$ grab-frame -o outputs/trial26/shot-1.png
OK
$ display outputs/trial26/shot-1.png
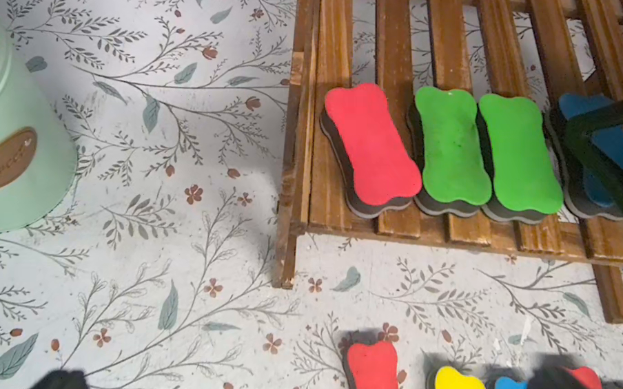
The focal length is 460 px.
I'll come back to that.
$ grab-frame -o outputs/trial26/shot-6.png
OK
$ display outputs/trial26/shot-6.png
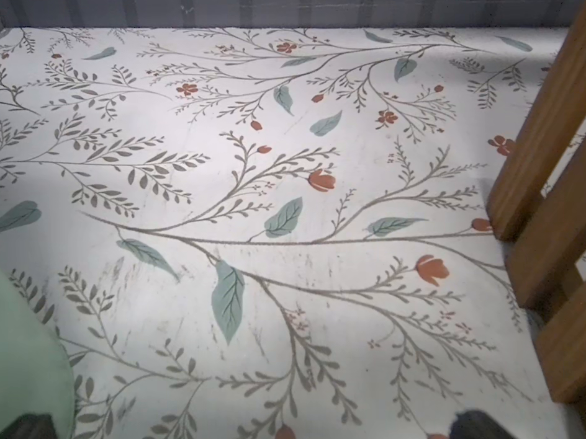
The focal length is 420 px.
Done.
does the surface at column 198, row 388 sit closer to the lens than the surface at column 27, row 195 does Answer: Yes
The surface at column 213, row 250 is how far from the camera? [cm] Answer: 21.0 centimeters, roughly.
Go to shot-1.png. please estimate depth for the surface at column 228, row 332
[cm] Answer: Roughly 37.5 centimeters from the viewpoint.
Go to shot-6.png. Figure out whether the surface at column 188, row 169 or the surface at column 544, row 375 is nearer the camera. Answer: The surface at column 544, row 375 is nearer.
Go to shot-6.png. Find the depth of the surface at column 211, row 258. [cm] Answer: 20.7 centimeters.
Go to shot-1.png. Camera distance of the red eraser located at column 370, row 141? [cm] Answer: The depth is 25.6 centimeters.
